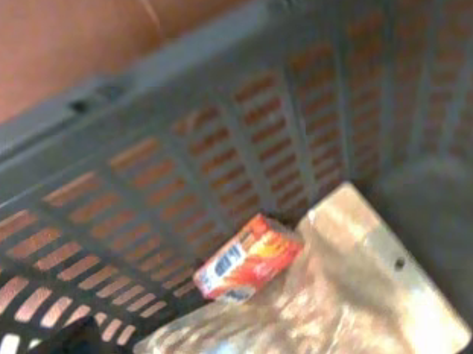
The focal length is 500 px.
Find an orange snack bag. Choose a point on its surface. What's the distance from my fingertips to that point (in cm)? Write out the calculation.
Where the fingertips would meet: at (301, 341), depth ≈ 9.5 cm
Orange snack bag: at (263, 248), depth ≈ 36.2 cm
Forward = object depth - fingertip depth = 36.2 - 9.5 = 26.7 cm
Right of the fingertips ≈ -3.0 cm
Down from the fingertips ≈ 2.6 cm
Total distance = sqrt(forward^2 + right^2 + down^2) = sqrt(26.7^2 + (-3.0)^2 + 2.6^2) = 27.0 cm
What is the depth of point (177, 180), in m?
0.289
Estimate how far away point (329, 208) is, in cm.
41.1
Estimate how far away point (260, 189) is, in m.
0.350
